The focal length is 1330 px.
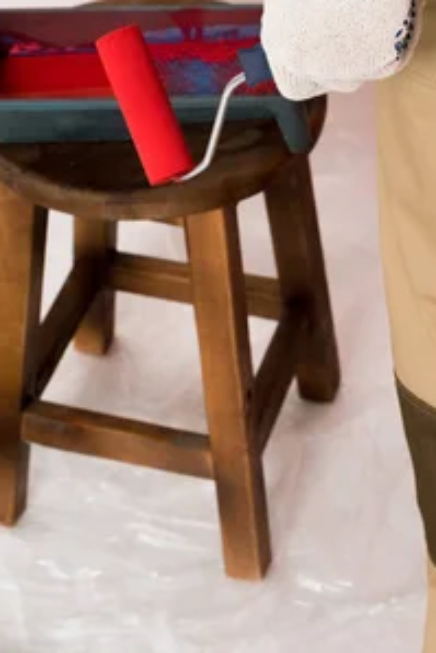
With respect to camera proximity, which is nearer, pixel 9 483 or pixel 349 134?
pixel 9 483

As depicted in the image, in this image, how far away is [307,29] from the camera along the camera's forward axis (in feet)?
2.39

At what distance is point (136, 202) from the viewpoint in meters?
1.03

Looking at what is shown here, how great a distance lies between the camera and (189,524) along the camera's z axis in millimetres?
1337

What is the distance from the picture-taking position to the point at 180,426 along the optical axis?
1444mm

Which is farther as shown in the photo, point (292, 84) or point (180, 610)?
point (180, 610)

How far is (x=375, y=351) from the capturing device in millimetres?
1506

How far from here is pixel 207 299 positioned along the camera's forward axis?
1.11 meters

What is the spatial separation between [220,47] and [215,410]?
32 centimetres

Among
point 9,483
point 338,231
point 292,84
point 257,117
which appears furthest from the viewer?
point 338,231

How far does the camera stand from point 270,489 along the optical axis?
1363 mm

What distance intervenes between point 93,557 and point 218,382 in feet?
0.86

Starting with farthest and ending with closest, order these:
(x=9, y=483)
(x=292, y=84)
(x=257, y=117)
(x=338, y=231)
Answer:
(x=338, y=231) → (x=9, y=483) → (x=257, y=117) → (x=292, y=84)

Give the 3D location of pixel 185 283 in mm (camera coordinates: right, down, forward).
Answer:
(-34, -45, 1388)

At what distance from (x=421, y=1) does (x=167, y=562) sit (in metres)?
0.73

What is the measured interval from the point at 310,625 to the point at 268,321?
38 centimetres

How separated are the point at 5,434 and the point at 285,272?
315 millimetres

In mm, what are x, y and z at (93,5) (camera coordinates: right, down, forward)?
(-111, -285, 1178)

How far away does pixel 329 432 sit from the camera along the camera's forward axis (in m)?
1.42

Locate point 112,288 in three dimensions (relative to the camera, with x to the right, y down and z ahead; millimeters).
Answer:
(-112, -41, 1423)

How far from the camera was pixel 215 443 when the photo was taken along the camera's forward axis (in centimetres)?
120

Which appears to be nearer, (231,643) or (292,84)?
(292,84)

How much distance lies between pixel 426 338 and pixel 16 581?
1.97 ft
